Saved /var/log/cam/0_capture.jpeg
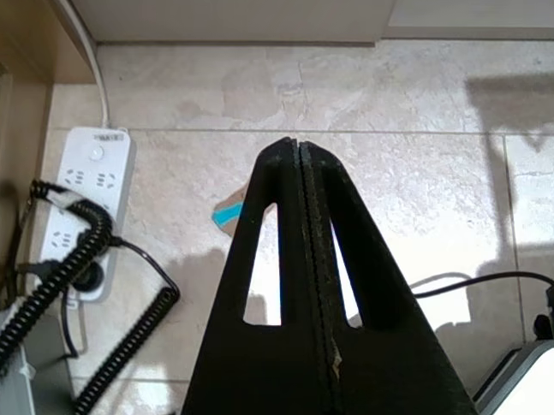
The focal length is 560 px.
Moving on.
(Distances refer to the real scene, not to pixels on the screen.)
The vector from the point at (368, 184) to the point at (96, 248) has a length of 362 millimetres.
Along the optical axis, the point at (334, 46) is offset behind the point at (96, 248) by 179 millimetres.
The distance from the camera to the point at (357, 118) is 780 millimetres.
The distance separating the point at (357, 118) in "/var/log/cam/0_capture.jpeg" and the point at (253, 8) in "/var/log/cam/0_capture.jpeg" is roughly 207 millimetres.
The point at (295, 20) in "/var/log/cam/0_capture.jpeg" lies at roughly 733 millimetres from the camera.
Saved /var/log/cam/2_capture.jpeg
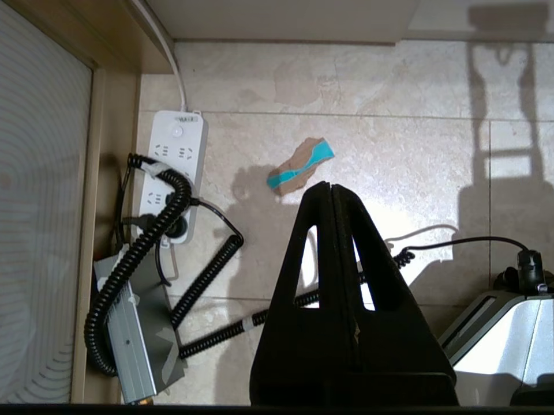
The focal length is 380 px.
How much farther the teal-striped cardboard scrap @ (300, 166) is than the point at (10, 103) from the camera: 226 millimetres.
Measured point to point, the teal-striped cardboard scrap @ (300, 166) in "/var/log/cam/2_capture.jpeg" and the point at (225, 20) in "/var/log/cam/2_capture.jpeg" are 269 millimetres apart.
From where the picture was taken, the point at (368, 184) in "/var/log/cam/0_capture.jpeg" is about 762 millimetres away.
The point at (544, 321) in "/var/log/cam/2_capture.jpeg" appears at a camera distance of 388 millimetres.
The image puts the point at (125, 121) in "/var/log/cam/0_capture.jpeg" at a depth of 778 millimetres.
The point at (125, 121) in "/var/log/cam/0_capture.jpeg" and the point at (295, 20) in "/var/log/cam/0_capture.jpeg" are 275 millimetres apart.
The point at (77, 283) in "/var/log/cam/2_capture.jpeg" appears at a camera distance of 587 millimetres.
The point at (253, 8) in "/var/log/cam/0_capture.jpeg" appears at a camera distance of 706 millimetres.
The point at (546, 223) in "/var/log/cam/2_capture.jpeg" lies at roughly 631 millimetres from the camera.
